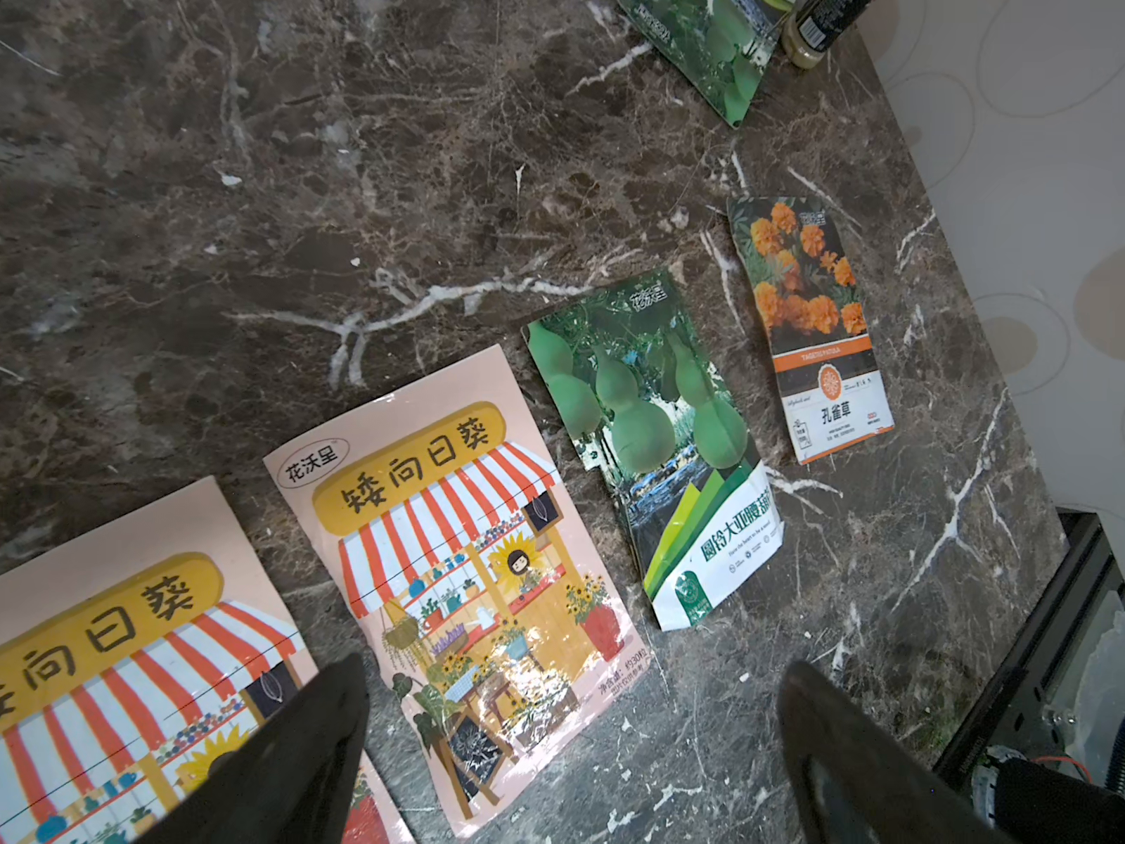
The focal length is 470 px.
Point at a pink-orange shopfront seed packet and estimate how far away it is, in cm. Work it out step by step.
Location: (425, 494)
Opposite edges: (379, 399), (559, 749)
Size in pixels = sqrt((559 - 379)^2 + (749 - 399)^2) = 394 px
Physical size ≈ 17.2 cm
Distance from the camera = focal length * physical size / size in pixels = 470 * 17.2 / 394 = 20.5 cm
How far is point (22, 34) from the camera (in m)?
0.18
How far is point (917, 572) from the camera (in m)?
0.35
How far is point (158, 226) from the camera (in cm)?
18.9
